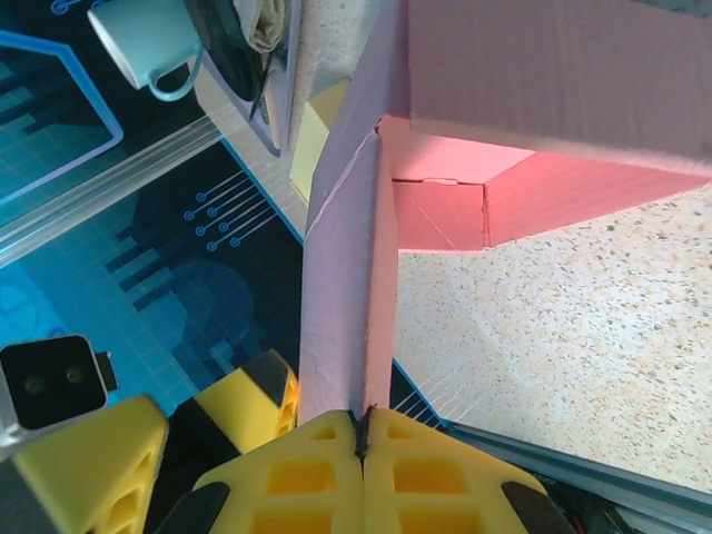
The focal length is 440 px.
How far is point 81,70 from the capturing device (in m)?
0.57

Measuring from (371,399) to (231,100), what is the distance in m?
0.57

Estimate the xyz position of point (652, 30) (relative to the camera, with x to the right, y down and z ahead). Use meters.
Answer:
(0.068, -0.056, 0.100)

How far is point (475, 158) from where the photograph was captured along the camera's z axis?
201 mm

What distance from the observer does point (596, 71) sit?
0.299 ft

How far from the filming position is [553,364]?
0.34 m

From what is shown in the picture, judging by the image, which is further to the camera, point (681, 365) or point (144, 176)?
point (144, 176)

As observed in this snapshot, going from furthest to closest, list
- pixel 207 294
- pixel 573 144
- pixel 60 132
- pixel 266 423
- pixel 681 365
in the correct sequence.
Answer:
1. pixel 207 294
2. pixel 60 132
3. pixel 681 365
4. pixel 266 423
5. pixel 573 144

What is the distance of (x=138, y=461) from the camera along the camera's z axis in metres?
0.13

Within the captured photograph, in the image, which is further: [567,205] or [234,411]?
[234,411]

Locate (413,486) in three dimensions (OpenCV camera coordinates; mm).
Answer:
(9, 34, 69)

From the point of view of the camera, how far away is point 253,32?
0.32 meters

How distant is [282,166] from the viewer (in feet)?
1.97

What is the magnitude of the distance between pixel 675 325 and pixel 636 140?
17.7cm

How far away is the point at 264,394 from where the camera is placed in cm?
20.8

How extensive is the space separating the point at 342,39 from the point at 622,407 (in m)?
0.32

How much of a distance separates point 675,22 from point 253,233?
2.555ft

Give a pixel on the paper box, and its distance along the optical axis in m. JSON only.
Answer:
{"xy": [556, 67], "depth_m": 0.089}
